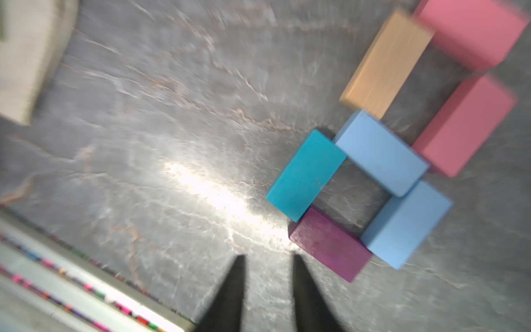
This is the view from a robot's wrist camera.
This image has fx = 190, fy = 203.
Judging from the image, the purple block at x=330, y=244 is about sixty millimetres long.
The length of the teal block at x=306, y=174 is about sixty millimetres.
In camera coordinates, the tan block at x=386, y=62 has a depth of one hundred twenty-four millimetres.
